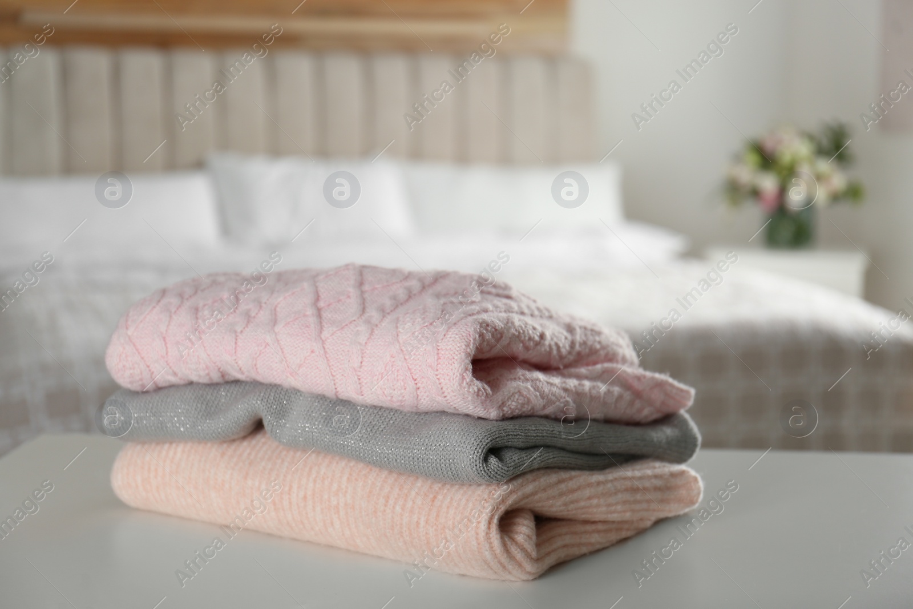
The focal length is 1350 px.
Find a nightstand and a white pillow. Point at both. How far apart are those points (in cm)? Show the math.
Nightstand: at (804, 264), depth ≈ 366.3 cm
White pillow: at (512, 196), depth ≈ 357.3 cm
Difference in the image plane ≈ 81.5 cm
Depth difference = 366.3 - 357.3 = 9.0 cm
Straight-line distance = √(difference in the image plane² + depth difference²) = √(81.5² + 9.0²) = 82.0 cm
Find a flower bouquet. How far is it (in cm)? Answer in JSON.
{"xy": [794, 180], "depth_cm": 374.7}
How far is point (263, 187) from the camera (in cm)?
344.2
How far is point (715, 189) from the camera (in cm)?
420.4
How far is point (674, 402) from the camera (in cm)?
148.5
